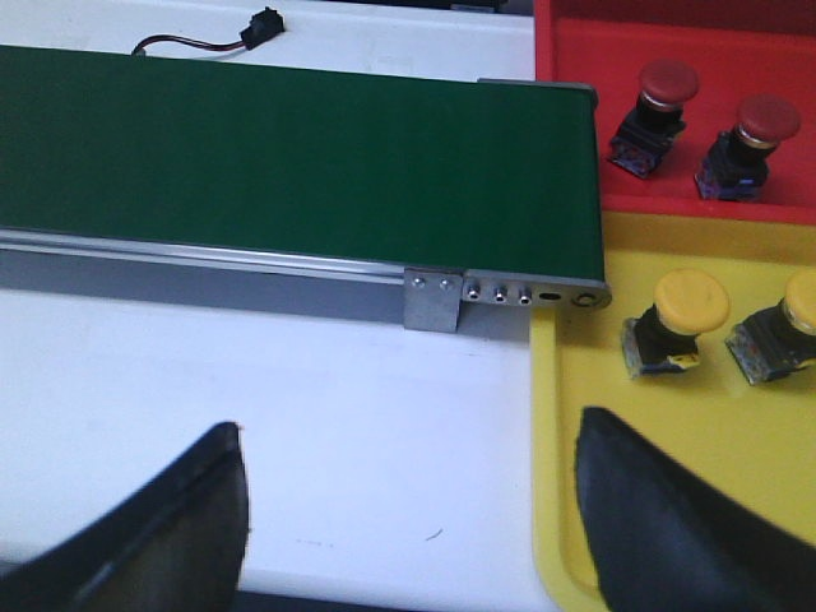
> How far is the red button at pixel (x=670, y=82) laterally from where the fingertips are? (in millimeters) Format: JSON Use signs: + is right.
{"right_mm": 166}
> How far in the gripper's pointing direction does the yellow tray at pixel (x=743, y=436) lie beyond the fingertips? (in millimeters) Format: JSON
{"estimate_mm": 217}
> How far across, left or right, is the yellow button at pixel (x=692, y=302) from the jaws? (in millimeters) Format: JSON Use signs: + is right.
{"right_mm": 145}
> In the left-right direction, how far is the yellow tray at pixel (x=743, y=436) from the fingers? (in millimeters) Format: JSON Use signs: + is right.
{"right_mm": 192}
> To center the gripper's aim on the red button at pixel (x=670, y=82), which vertical direction in the camera picture? Format: JSON
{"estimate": "up"}
